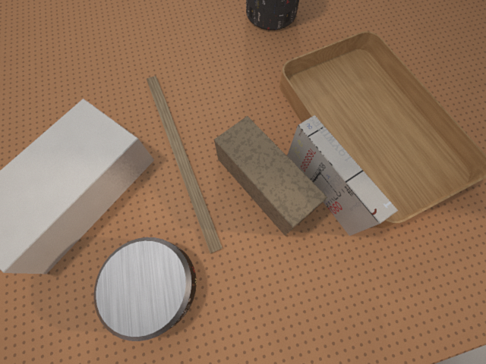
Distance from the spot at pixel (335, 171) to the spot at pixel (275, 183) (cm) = 5.4 cm
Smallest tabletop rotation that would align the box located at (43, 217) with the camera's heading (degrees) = 37 degrees
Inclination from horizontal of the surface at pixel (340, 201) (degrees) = 90 degrees
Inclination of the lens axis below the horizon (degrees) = 70 degrees
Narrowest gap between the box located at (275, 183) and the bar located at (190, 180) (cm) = 3.2 cm
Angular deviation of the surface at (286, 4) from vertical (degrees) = 0 degrees
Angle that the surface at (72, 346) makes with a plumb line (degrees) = 90 degrees
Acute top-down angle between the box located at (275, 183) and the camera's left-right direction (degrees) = 50 degrees
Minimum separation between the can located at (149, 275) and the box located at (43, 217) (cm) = 5.1 cm
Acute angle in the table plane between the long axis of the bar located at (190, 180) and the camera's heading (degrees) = 22 degrees
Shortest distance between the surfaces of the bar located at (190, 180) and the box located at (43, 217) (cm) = 2.3 cm
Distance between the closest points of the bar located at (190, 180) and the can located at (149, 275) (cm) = 2.0 cm
